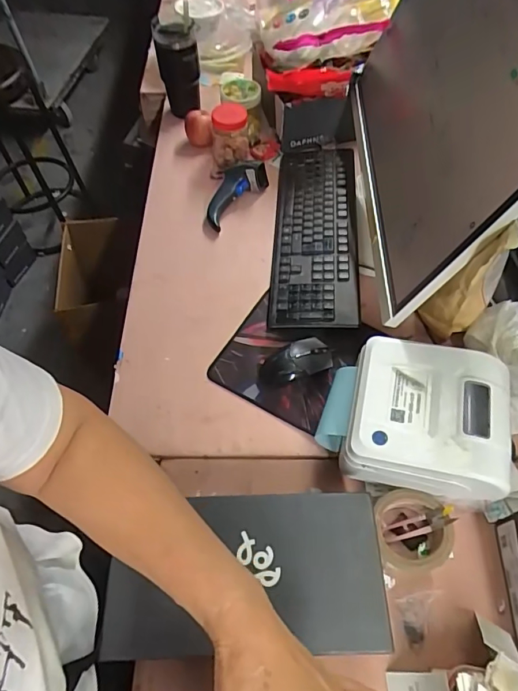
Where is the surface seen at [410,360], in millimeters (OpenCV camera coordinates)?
(194, 20, 590)

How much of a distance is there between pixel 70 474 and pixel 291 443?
0.369 metres

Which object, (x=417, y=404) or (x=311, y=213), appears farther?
(x=311, y=213)

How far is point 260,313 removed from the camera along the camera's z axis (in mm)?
774

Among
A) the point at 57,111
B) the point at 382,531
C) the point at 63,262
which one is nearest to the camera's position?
the point at 382,531

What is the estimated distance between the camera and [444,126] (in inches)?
39.26

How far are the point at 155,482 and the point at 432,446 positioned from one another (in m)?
0.331

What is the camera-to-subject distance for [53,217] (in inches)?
66.66

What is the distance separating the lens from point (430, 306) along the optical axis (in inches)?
26.94

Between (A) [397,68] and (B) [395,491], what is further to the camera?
(A) [397,68]

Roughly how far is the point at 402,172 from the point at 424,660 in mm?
1001

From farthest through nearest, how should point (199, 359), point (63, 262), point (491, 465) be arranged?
point (63, 262) → point (199, 359) → point (491, 465)

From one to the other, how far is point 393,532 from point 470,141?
2.844ft

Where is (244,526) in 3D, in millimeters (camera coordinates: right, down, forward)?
(-16, 204, 519)

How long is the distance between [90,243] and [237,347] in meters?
0.724

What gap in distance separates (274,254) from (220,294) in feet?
0.414

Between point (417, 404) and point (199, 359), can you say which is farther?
point (199, 359)

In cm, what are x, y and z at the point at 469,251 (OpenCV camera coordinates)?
(23.5, -10.5, 51.4)

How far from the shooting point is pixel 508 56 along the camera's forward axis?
0.816 metres

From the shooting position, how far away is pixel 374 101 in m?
0.947

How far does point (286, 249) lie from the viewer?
2.670ft

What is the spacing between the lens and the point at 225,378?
2.341ft

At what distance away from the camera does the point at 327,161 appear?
90.8 cm
